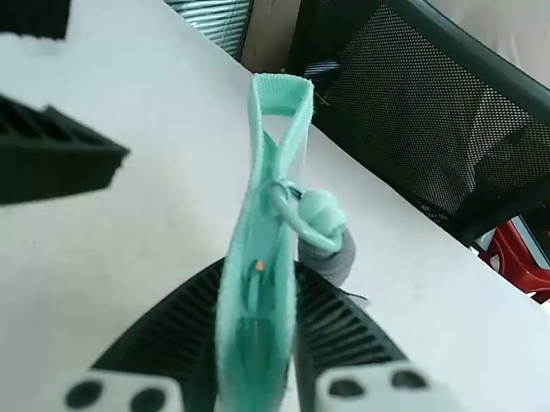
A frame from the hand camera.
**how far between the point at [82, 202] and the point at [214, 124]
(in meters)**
0.178 m

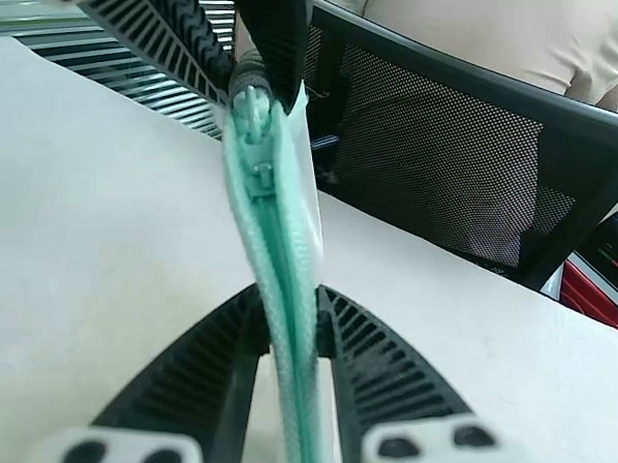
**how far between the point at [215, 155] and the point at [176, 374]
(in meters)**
0.446 m

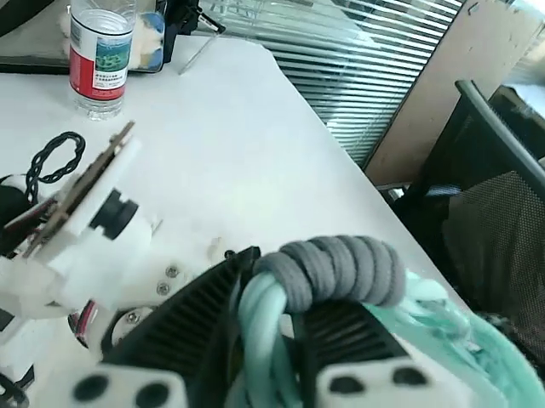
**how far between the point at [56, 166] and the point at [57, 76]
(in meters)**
0.168 m

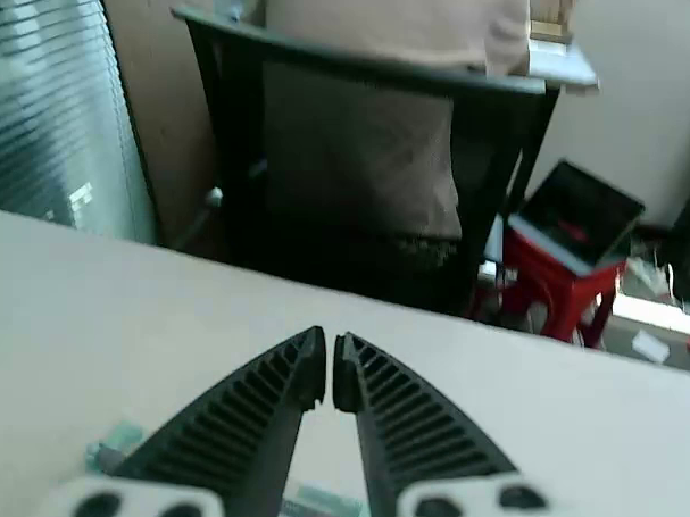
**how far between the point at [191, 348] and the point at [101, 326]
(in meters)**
0.095 m

